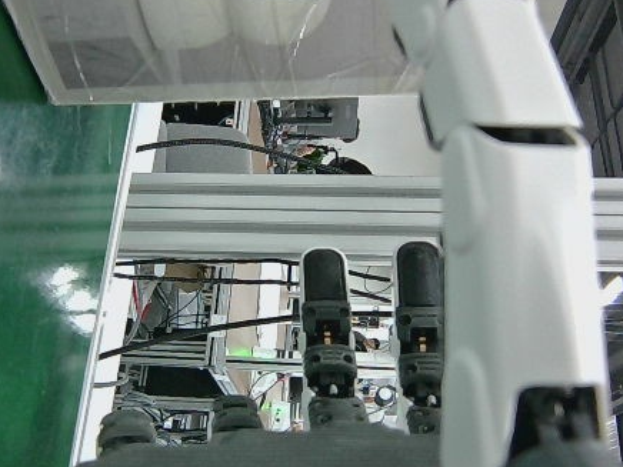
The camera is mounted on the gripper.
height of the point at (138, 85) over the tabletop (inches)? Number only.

1.3

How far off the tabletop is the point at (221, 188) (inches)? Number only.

1.3

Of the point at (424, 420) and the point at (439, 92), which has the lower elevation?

point at (439, 92)

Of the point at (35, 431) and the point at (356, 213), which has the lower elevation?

point at (35, 431)

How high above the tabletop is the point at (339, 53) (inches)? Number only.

4.2

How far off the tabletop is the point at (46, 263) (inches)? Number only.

0.0

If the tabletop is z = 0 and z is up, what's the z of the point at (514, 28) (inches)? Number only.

5.0

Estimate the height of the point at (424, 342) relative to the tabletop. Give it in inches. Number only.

5.4

